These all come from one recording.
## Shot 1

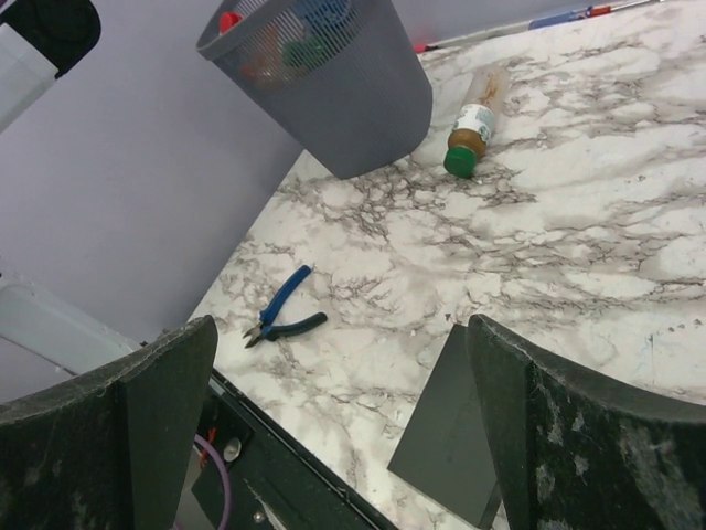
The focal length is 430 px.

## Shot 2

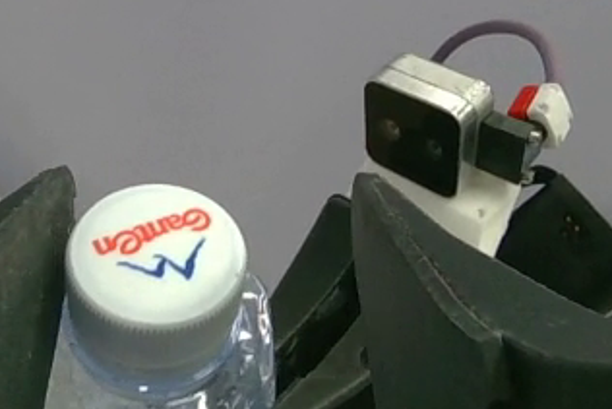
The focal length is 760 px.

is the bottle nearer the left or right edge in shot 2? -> Left
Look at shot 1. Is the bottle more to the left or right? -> Right
